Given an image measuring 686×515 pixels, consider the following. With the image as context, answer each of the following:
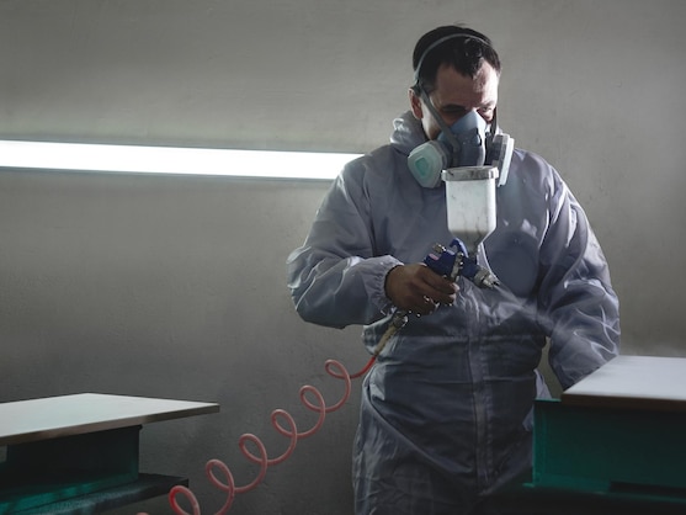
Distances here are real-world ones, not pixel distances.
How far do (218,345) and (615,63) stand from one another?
1.47 meters

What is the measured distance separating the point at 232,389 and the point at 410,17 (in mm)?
1269

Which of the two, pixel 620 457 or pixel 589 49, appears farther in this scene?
pixel 589 49

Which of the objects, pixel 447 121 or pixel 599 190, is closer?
pixel 447 121

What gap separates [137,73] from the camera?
2.80m

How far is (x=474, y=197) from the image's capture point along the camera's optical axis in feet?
5.17

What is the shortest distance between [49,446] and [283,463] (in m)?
0.79

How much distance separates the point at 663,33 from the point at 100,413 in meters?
1.89

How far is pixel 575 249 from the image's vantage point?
1.77 metres

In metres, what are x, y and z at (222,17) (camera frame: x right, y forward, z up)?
(-0.38, 2.78, 0.76)

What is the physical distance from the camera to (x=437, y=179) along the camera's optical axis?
69.4 inches

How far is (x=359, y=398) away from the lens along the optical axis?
265 centimetres

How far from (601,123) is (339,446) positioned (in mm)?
1239

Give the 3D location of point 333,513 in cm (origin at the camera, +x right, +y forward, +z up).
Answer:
(-3, 264, -77)

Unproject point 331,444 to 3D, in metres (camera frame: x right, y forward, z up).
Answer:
(-0.03, 2.66, -0.56)

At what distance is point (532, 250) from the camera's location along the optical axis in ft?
5.79

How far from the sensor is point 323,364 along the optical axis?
2672mm

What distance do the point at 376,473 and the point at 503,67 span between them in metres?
1.42

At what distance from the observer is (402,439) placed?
1.70 m

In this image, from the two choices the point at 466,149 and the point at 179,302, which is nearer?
the point at 466,149

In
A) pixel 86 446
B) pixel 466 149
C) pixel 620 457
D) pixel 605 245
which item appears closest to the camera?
pixel 620 457

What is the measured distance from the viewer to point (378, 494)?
171cm

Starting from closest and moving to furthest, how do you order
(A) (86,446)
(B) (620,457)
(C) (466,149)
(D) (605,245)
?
(B) (620,457), (C) (466,149), (A) (86,446), (D) (605,245)
